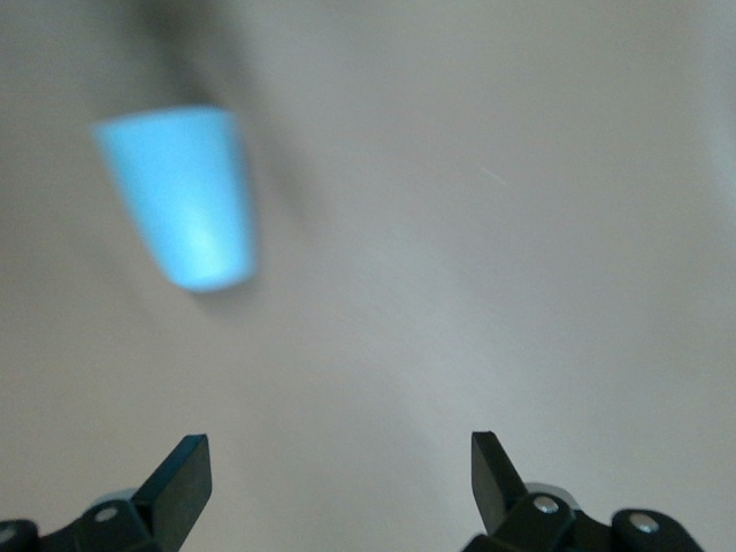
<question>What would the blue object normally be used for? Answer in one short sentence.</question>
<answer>It looks like a cup, which is normally used for holding drinks.</answer>
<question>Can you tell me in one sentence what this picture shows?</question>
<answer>A blurry blue cup-like object lies on a plain greyish surface, with two black gripper fingers visible at the bottom of the view.</answer>
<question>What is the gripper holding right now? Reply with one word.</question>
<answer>Nothing</answer>
<question>how far past the cup at (183, 196) is point (47, 406), depth-wise
Answer in a sentence.</question>
<answer>The additional distance from the camera to point (47, 406), beyond the cup at (183, 196), is 90 mm.</answer>
<question>What's the distance from my viewpoint to point (143, 152)? Answer in a sentence.</question>
<answer>In camera coordinates, point (143, 152) has a depth of 248 mm.</answer>
<question>If I'm looking through this camera, how far away is point (182, 263)? Answer in a sentence.</question>
<answer>As far as I can tell, point (182, 263) is 263 mm from the camera.</answer>
